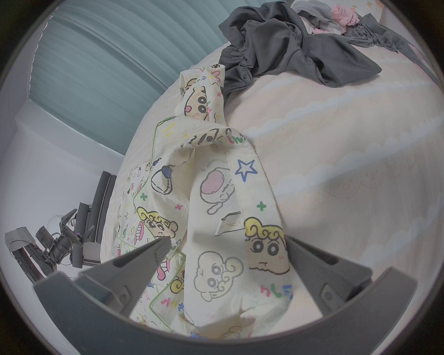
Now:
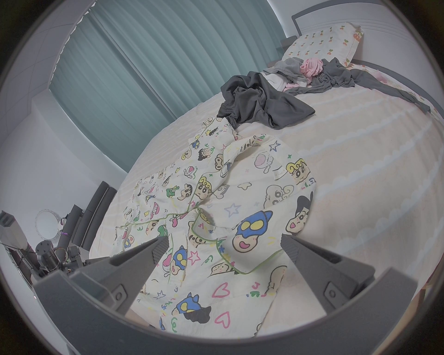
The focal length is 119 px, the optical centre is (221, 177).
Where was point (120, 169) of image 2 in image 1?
[118, 154]
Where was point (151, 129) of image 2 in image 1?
[141, 105]
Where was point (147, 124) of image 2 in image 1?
[137, 101]
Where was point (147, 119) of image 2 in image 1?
[135, 95]
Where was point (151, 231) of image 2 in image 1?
hidden
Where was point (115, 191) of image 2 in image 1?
[117, 177]
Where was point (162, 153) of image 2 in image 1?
[151, 132]
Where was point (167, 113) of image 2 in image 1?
[156, 84]
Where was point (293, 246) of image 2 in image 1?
on the gripper
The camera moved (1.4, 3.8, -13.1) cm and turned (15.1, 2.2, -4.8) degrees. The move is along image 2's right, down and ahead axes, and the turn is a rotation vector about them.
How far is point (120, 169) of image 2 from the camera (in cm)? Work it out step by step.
In image 1: (118, 154)
Lens distortion: too large to triangulate
Estimated depth ≈ 197.8 cm
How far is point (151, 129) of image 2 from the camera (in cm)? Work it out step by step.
In image 1: (141, 105)
Lens distortion: too large to triangulate
Estimated depth ≈ 150.9 cm
